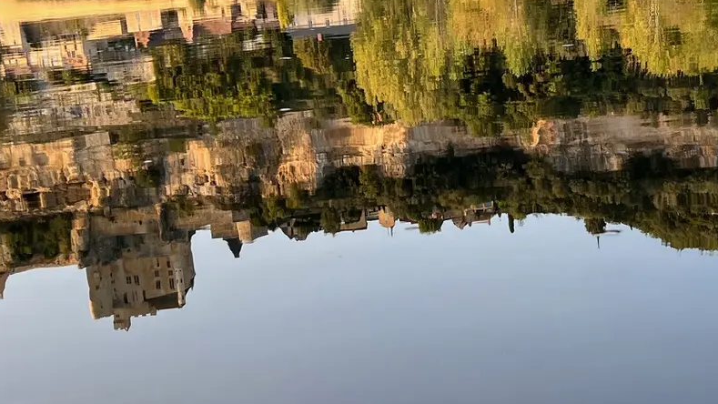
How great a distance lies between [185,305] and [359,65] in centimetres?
768

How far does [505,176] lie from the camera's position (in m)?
6.36

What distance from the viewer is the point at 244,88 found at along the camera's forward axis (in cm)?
1132

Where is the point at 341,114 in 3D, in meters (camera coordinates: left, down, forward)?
(0.14, -0.72, 8.97)

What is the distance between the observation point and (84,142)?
8888 mm

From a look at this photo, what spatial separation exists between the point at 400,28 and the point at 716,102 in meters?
9.03

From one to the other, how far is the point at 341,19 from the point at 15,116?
10243 millimetres

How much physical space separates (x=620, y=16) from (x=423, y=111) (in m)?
6.82

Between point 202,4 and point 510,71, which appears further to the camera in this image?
point 202,4

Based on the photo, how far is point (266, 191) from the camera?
660 cm

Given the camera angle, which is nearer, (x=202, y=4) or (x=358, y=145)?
(x=358, y=145)

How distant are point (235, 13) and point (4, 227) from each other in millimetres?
21412

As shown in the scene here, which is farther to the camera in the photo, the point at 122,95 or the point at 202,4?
the point at 202,4

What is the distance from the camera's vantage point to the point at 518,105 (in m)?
8.46

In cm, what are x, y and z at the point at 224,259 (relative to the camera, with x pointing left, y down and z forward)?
(68, 29, 563)

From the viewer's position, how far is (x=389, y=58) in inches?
494

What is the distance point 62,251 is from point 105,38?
17.2 m

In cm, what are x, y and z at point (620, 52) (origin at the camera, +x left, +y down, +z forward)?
(-263, -151, 1091)

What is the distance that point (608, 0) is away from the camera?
17531mm

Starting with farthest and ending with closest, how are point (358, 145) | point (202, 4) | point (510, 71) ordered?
1. point (202, 4)
2. point (510, 71)
3. point (358, 145)

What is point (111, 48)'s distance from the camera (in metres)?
19.2

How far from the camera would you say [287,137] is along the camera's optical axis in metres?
8.26

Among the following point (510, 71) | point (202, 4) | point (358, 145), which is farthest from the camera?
point (202, 4)
